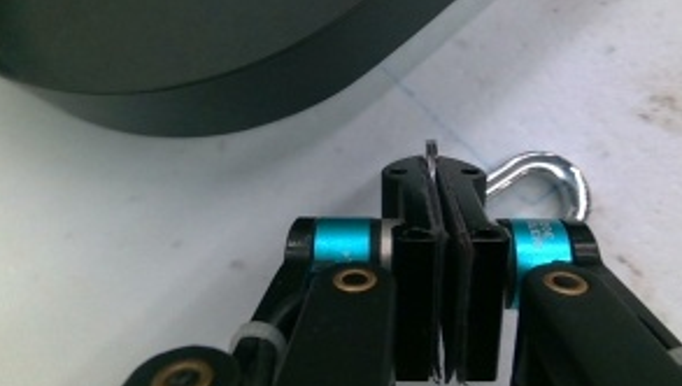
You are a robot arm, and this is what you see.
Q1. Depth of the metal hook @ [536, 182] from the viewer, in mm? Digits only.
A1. 122

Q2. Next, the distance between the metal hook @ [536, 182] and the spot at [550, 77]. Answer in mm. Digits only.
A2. 29

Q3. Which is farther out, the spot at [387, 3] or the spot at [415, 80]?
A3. spot at [415, 80]

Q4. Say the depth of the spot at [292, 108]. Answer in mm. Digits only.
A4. 131

